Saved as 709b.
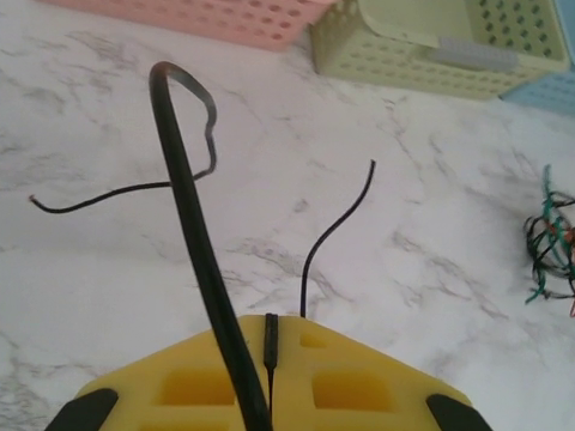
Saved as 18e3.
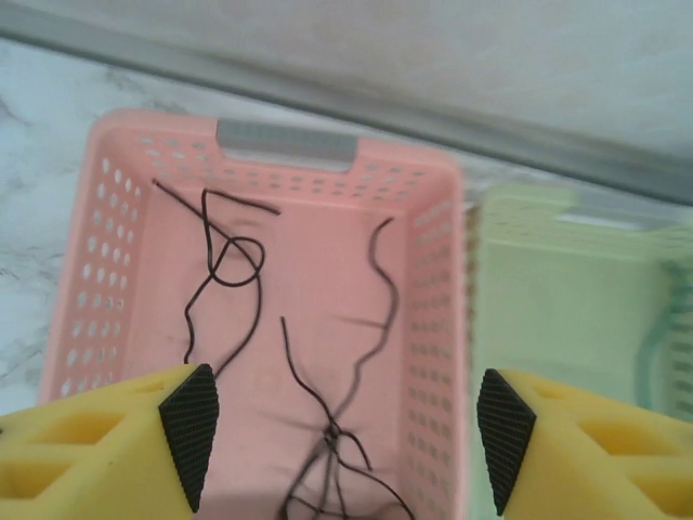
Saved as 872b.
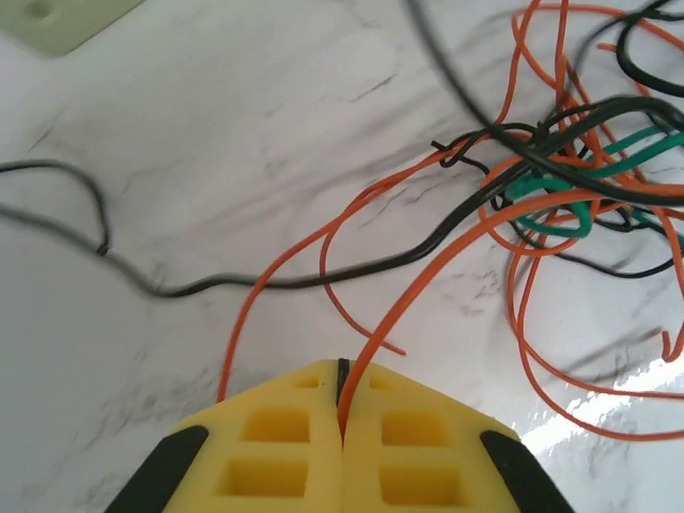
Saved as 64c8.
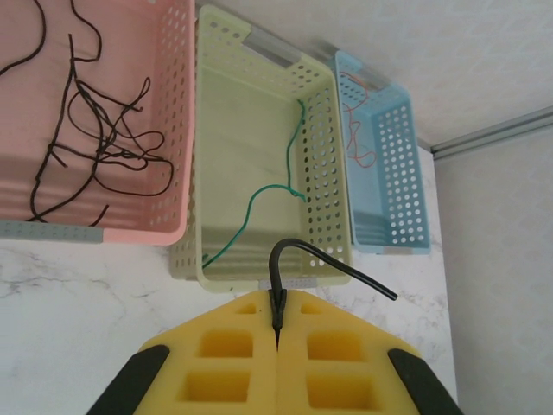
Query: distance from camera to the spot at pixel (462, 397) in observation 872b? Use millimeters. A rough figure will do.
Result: 141 mm
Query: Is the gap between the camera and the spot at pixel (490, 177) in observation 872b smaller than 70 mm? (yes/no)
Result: no
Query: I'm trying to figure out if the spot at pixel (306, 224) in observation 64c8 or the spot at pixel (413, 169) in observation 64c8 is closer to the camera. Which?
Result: the spot at pixel (306, 224) in observation 64c8
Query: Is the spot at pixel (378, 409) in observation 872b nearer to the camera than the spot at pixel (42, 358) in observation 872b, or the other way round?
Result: the spot at pixel (378, 409) in observation 872b
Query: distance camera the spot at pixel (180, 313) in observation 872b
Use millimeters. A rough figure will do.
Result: 150 mm
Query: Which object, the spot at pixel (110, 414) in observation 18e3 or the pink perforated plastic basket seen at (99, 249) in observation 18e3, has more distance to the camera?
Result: the pink perforated plastic basket seen at (99, 249) in observation 18e3
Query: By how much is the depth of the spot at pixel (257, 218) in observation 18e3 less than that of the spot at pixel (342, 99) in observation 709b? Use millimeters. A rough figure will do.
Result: 85 mm
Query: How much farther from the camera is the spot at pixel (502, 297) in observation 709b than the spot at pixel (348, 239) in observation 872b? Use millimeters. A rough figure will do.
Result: 259 mm
